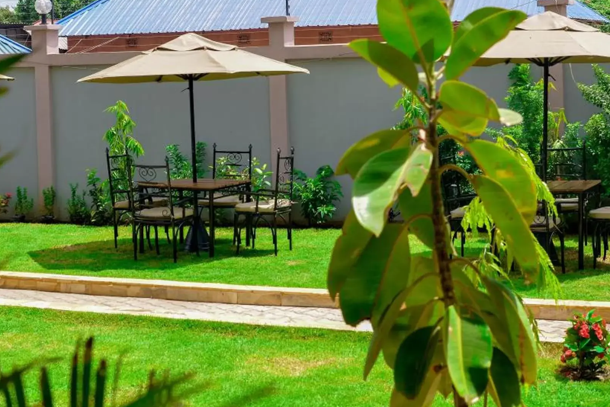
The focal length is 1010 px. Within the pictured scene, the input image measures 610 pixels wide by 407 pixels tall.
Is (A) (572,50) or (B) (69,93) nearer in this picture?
(A) (572,50)

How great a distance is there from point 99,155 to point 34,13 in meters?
45.1

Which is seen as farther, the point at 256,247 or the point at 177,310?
the point at 256,247

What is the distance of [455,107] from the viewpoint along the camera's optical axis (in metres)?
2.39

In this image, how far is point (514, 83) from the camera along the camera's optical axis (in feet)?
42.5

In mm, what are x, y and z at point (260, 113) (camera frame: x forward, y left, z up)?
(14373, 634, 1288)

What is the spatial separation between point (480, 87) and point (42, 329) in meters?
7.61

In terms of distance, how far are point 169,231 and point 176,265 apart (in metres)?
2.54

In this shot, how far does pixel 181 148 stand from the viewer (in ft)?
48.5

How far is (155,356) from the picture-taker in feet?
24.8

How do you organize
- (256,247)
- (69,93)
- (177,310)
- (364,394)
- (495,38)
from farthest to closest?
(69,93) → (256,247) → (177,310) → (364,394) → (495,38)

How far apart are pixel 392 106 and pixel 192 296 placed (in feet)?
17.0

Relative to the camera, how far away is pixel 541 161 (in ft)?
36.5

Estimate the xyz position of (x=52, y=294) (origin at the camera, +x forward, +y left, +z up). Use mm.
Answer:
(10029, 2479, -891)

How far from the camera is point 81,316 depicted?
29.1 feet

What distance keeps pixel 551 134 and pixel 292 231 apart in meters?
3.65

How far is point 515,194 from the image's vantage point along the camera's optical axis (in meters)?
2.50

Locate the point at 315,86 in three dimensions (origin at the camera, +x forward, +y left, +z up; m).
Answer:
(14.07, -0.15, 1.64)

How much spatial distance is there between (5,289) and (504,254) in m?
6.07

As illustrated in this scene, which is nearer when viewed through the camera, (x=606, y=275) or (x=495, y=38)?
(x=495, y=38)

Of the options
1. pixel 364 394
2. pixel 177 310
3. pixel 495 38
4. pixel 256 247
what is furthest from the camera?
pixel 256 247

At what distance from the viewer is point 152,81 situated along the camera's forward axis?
13.5m

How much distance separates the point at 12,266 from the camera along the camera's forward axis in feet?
36.0
